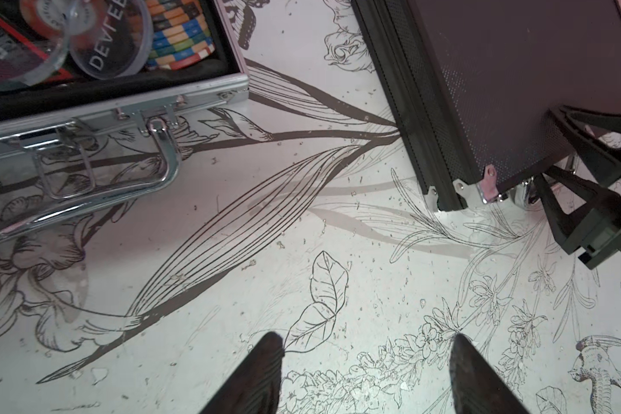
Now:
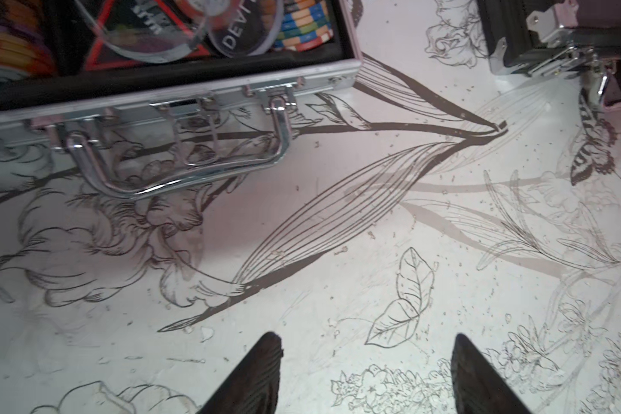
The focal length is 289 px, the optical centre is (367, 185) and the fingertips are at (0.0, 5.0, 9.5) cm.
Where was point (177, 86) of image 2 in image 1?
[31, 116]
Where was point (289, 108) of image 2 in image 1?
[175, 127]
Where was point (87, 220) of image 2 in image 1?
out of view
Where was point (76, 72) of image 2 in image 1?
out of view
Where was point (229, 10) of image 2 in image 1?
[95, 28]
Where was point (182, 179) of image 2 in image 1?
[53, 214]
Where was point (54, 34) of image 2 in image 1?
out of view
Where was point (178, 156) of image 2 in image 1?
[45, 190]
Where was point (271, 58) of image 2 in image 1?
[140, 79]
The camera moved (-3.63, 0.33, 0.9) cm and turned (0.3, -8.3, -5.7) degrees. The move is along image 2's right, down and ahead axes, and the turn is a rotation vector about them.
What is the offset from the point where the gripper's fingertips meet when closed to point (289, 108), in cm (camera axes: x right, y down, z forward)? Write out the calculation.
Same point in image 1: (175, 127)
Lens distortion: small
Corrected for the turn = (175, 127) rotated by (-0.3, 8.3, 5.7) degrees = (236, 118)
Parallax in x = 236 - 289 = -53 px
Pixels from centre = 236 - 367 = -131 px
Depth = (focal length * move right - pixels from centre * move ahead) / parallax = (289 * (-3.63) - (-131) * 0.9) / (-53) = (-1049.07 - (-117.9)) / (-53) = -931.17 / (-53) = 17.6 cm
Right of the camera: about -4.7 cm
Down from the camera: about -4.4 cm
Offset = (right, down, depth) - fingertips = (-4.7, -4.4, 17.6) - (0.0, 5.0, 9.5) = (-4.7, -9.4, 8.1) cm
Between the fingers? no
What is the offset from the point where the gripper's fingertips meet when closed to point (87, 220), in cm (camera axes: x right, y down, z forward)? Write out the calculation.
Same point in image 1: out of view, so can't triangulate
Estimated depth: about 15.3 cm
Right of the camera = (x - centre x) * depth / focal length = (87 - 367) * 15.3 / 289 = -14.8 cm
Down from the camera = (y - centre y) * depth / focal length = (220 - 185) * 15.3 / 289 = 1.9 cm
Offset = (right, down, depth) - fingertips = (-14.8, 1.9, 15.3) - (0.0, 5.0, 9.5) = (-14.8, -3.1, 5.8) cm
Between the fingers? no
